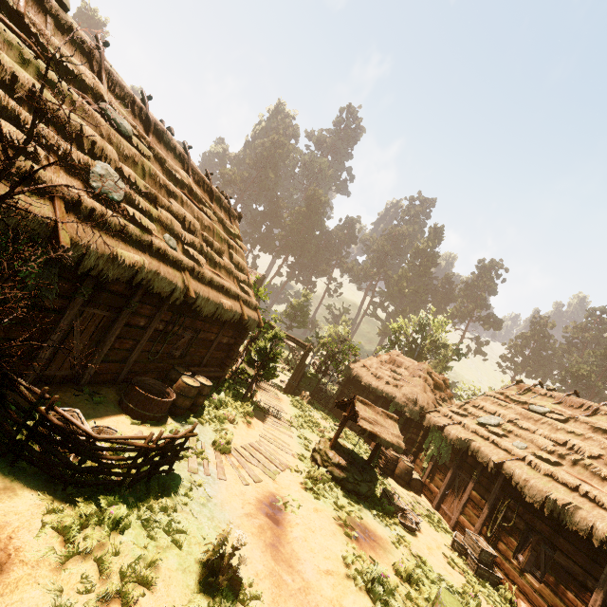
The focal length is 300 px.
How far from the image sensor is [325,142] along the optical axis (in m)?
79.4

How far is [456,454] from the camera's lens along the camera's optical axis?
574 inches

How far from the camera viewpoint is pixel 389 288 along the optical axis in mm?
63812

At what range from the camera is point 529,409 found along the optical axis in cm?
1485

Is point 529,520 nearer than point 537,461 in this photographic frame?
Yes

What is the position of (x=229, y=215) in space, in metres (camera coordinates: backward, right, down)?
(-15.30, -3.70, -4.42)

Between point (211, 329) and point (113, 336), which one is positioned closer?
point (113, 336)

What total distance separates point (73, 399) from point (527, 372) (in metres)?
66.6

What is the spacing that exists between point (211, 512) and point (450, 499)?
40.0 ft

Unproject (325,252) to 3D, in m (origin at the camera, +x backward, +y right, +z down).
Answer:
(-67.25, 4.94, -11.24)

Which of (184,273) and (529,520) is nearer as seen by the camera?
(184,273)

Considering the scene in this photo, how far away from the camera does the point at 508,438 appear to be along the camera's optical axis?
523 inches

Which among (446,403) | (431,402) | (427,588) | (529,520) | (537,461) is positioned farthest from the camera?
(446,403)

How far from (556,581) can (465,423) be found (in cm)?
733

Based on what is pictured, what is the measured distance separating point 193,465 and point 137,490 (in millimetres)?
2046

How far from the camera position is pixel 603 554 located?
8133 millimetres

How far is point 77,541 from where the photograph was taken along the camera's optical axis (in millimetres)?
4121

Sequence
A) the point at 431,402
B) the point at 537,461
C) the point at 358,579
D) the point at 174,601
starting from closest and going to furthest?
the point at 174,601, the point at 358,579, the point at 537,461, the point at 431,402

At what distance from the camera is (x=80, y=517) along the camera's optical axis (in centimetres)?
436

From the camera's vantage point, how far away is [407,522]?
10695mm

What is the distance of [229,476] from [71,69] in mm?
10250

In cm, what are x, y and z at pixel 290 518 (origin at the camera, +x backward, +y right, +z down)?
(-738, -31, 522)

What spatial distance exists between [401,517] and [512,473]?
15.5 ft
